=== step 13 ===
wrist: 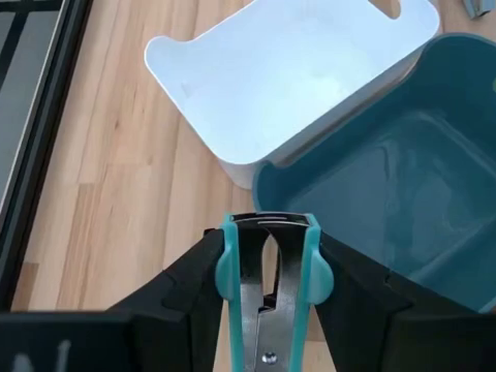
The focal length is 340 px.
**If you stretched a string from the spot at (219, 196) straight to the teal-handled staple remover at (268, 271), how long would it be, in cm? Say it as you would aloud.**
twenty-one centimetres

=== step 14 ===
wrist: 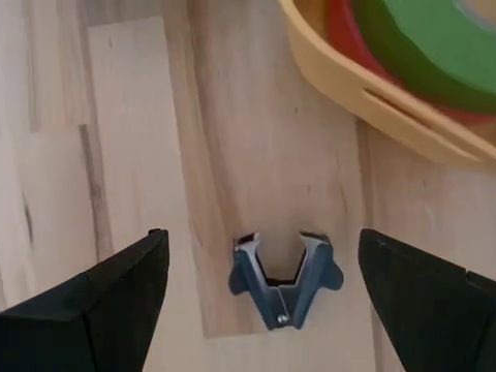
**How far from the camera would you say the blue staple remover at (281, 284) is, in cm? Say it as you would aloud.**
seventeen centimetres

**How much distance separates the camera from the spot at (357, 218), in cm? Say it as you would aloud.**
eighteen centimetres

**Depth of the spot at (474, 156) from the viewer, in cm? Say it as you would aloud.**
eleven centimetres

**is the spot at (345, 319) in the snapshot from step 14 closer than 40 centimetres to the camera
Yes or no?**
yes

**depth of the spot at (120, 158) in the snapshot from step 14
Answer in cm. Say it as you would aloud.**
eighteen centimetres

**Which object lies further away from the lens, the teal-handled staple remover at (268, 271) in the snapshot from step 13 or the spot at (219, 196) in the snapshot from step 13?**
the spot at (219, 196) in the snapshot from step 13

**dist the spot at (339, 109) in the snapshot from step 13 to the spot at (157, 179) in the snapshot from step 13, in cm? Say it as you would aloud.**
seventeen centimetres

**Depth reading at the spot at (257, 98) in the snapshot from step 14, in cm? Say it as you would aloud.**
eighteen centimetres

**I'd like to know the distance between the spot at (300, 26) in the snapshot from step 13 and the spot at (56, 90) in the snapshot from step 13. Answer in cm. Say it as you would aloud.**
twenty-six centimetres

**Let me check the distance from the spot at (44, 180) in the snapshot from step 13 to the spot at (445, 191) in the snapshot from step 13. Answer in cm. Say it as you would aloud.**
thirty-seven centimetres

